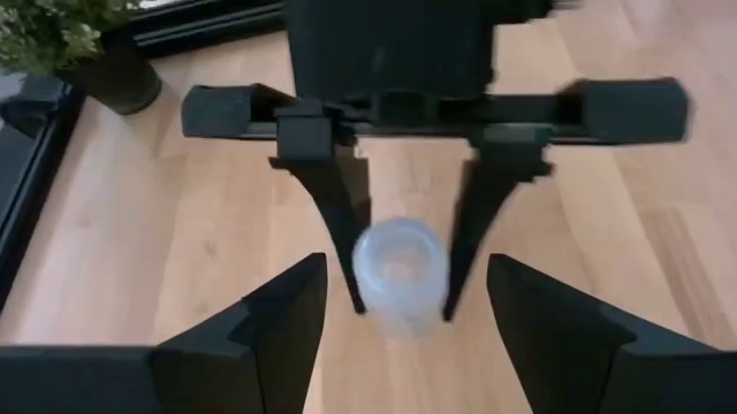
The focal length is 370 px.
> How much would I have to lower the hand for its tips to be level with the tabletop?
approximately 6.4 in
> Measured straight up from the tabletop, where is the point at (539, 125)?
approximately 6.0 in
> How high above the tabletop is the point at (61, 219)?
approximately 0.0 in
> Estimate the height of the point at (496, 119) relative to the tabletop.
approximately 6.1 in
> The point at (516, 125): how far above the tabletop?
approximately 6.0 in
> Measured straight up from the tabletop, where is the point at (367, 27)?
approximately 8.6 in
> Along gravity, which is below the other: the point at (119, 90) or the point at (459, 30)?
the point at (119, 90)
